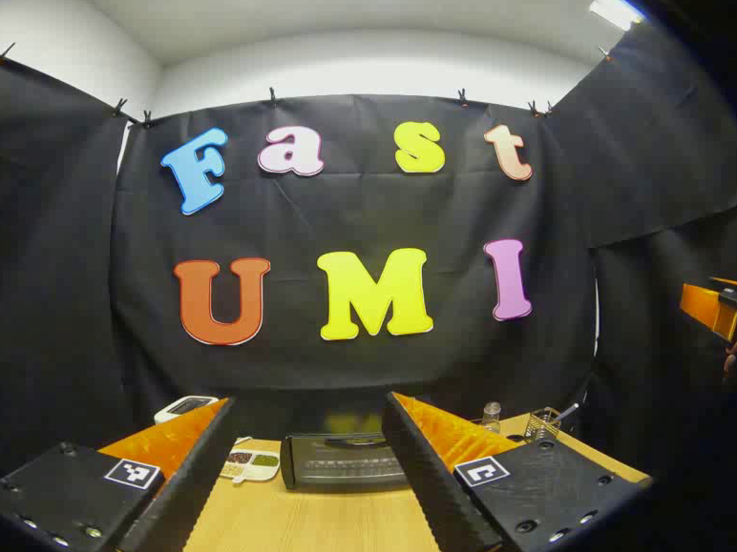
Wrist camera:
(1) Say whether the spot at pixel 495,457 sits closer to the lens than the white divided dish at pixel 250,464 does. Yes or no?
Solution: Yes.
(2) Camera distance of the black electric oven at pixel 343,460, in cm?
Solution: Around 46.6 cm.
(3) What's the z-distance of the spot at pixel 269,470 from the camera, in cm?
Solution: Around 55.4 cm.
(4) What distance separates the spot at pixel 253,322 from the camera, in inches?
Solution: Around 32.0 in.
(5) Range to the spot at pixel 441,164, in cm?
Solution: Around 98.6 cm.
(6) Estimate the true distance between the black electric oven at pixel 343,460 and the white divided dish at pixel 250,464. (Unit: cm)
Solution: Around 28.6 cm.
